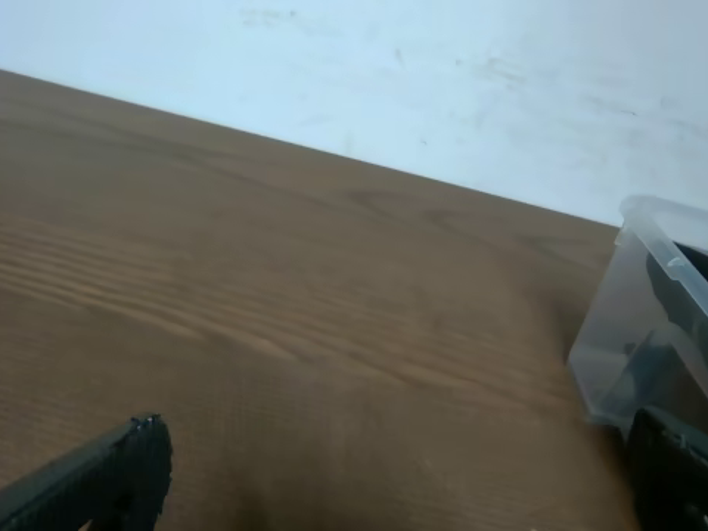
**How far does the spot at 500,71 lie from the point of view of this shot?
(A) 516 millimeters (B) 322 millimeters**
(A) 516 millimeters

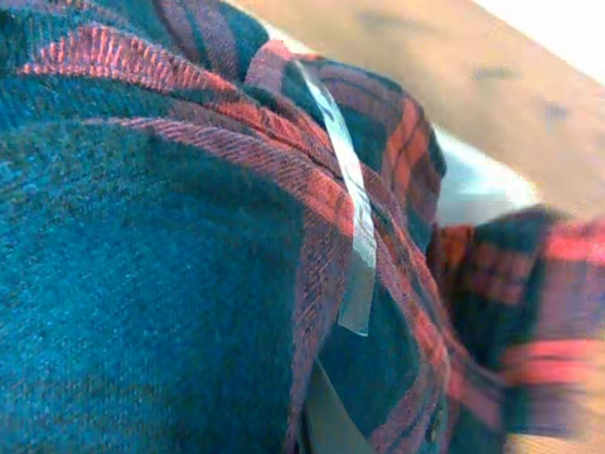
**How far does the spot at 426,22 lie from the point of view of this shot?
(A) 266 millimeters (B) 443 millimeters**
(B) 443 millimeters

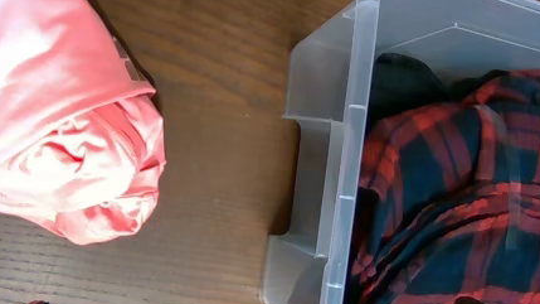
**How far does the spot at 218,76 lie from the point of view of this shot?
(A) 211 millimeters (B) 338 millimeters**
(B) 338 millimeters

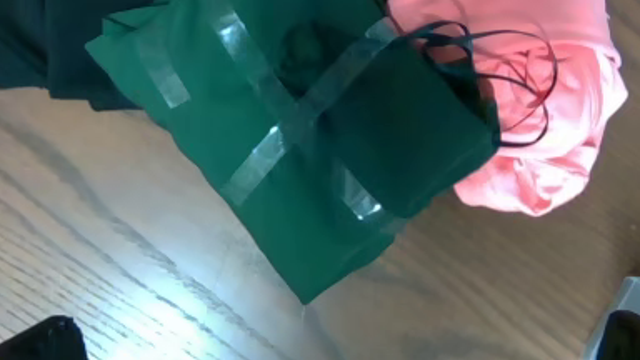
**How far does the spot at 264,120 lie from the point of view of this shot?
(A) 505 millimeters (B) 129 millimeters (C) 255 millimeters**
(C) 255 millimeters

